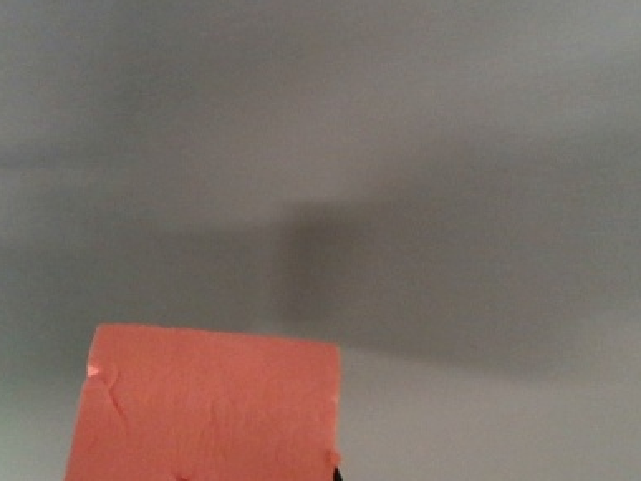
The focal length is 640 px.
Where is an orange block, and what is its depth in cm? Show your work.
Pixel: (199, 476)
Endpoints: (72, 453), (332, 471)
Apparent size = √((332 - 72)² + (471 - 453)²) = 261 px
True size ≈ 5.6 cm
Distance = focal length · true size / apparent size = 640 · 5.6 / 261 = 13.7 cm
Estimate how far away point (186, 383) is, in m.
0.150
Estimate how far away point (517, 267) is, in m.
0.206
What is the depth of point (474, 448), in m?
0.265
